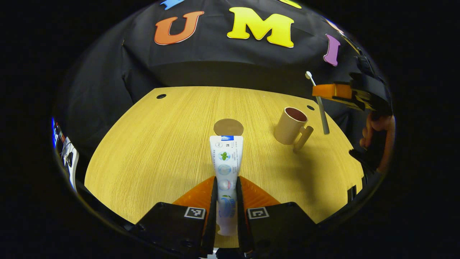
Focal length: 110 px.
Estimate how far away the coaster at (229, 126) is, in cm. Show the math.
Real span ≈ 8.9 cm
Opposite edges: (213, 126), (243, 126)
Apparent span = 243 − 213 = 30 px
Distance = focal length × real span / apparent span = 110 × 8.9 / 30 = 32.6 cm
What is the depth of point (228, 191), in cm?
12.2
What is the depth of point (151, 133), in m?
0.29
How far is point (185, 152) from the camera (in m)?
0.27
